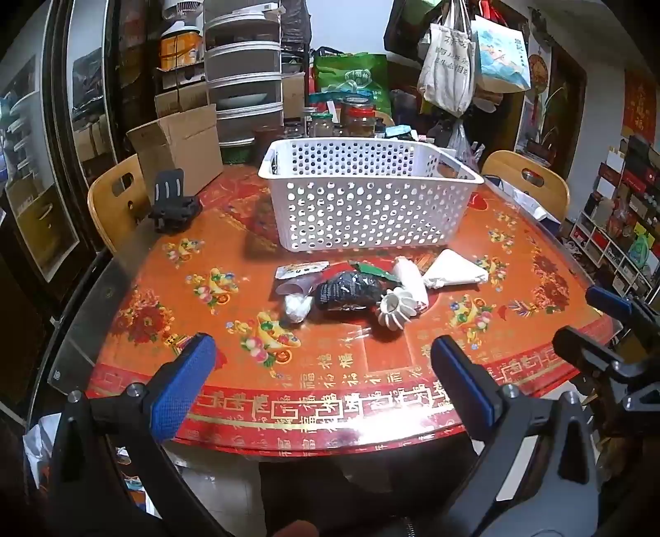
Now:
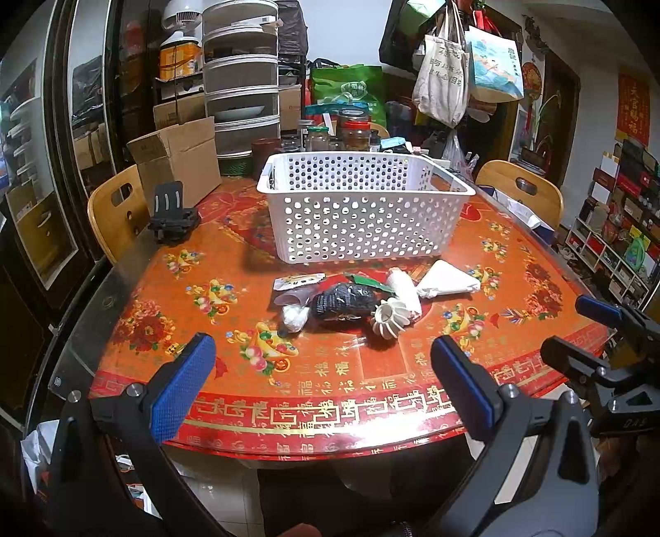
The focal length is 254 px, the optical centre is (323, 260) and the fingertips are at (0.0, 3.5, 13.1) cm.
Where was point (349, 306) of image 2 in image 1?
[354, 296]
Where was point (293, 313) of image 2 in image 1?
[296, 303]
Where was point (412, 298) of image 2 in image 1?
[418, 288]
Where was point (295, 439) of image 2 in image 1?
[296, 434]
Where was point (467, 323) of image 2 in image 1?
[474, 314]
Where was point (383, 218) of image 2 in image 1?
[389, 205]
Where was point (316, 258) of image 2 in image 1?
[319, 246]
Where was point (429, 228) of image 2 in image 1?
[435, 216]
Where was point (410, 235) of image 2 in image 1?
[416, 223]
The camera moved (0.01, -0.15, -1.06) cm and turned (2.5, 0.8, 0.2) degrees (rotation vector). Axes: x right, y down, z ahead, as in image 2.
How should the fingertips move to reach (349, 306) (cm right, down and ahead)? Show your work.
Same point in image 1: (354, 296)
Lens distortion: small
Without the rotation = (354, 296) rotated by (-2.5, -0.8, -0.2) degrees = (351, 307)
Shift in x = 351 - 349 = 2 px, too small to triangulate
Depth ~ 26.2 cm
Right of the camera = (x - centre x) * depth / focal length = (349 - 323) * 26.2 / 254 = 2.7 cm
Down from the camera = (y - centre y) * depth / focal length = (306 - 260) * 26.2 / 254 = 4.7 cm
From the fingertips = (right, down, depth) - fingertips = (2.7, 4.7, 26.2) - (0.0, 3.5, 13.1) = (2.7, 1.2, 13.1) cm
Between the fingers? no
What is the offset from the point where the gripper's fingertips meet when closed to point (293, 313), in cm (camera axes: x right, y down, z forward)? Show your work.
Same point in image 1: (296, 303)
Lens distortion: small
Without the rotation = (296, 303) rotated by (-2.5, -0.8, -0.2) degrees = (292, 315)
Shift in y = 315 - 313 = 2 px, too small to triangulate
Depth ~ 26.8 cm
Right of the camera = (x - centre x) * depth / focal length = (293 - 323) * 26.8 / 254 = -3.2 cm
Down from the camera = (y - centre y) * depth / focal length = (313 - 260) * 26.8 / 254 = 5.6 cm
From the fingertips = (right, down, depth) - fingertips = (-3.2, 5.6, 26.8) - (0.0, 3.5, 13.1) = (-3.2, 2.1, 13.7) cm
Between the fingers? no
